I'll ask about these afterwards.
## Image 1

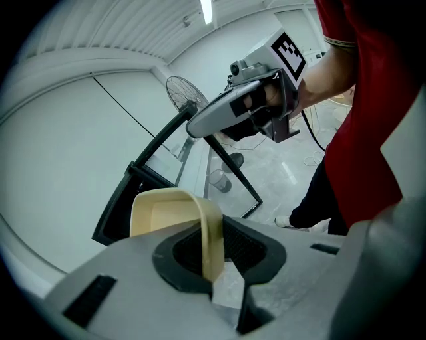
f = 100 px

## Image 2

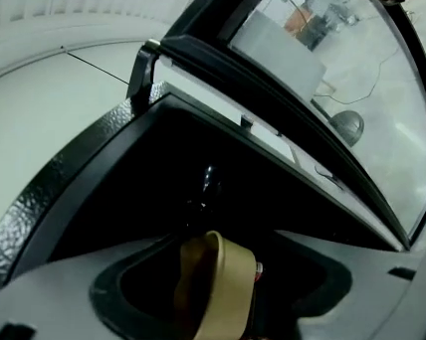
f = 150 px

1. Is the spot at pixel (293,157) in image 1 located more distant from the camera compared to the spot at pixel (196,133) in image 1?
yes
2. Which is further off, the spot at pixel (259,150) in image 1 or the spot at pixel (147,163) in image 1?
the spot at pixel (259,150) in image 1
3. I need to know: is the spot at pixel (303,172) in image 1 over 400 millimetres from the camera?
yes
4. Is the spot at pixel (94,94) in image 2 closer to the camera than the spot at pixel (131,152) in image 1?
yes
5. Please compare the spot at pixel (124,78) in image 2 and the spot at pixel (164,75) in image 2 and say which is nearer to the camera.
the spot at pixel (124,78) in image 2
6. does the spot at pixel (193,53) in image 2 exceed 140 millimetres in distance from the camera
no
